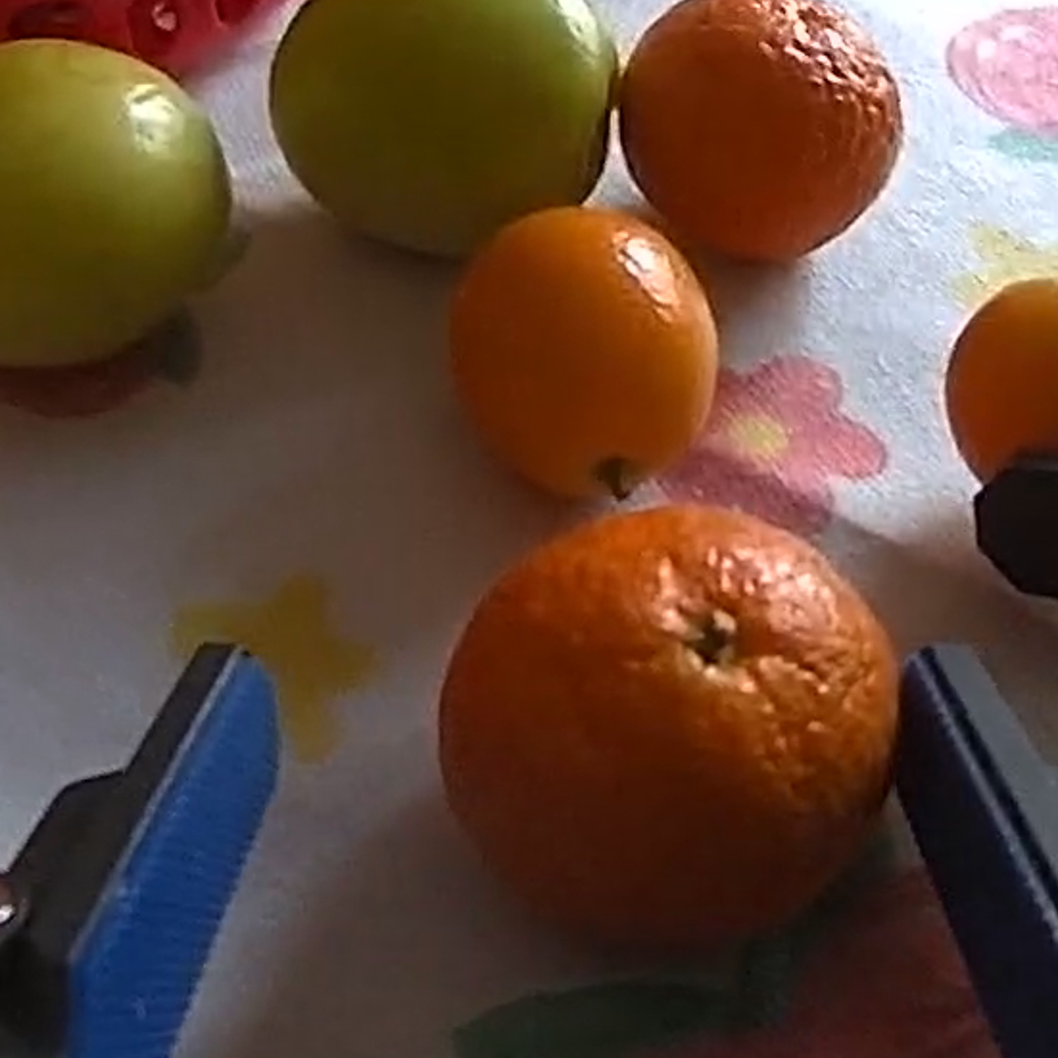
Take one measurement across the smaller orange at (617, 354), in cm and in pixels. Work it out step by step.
Real span ~ 3.4 cm
Edges: (448, 354), (721, 354)
Span in pixels = 721 - 448 = 273 px
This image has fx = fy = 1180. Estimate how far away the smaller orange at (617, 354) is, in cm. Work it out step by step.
Depth = focal length * real span / span in pixels = 1180 * 3.4 / 273 = 14.7 cm
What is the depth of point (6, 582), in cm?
14.3
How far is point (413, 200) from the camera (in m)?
0.17
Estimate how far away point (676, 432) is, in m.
0.15
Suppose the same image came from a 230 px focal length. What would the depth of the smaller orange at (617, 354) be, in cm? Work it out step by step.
Depth = focal length * real span / span in pixels = 230 * 3.4 / 273 = 2.9 cm
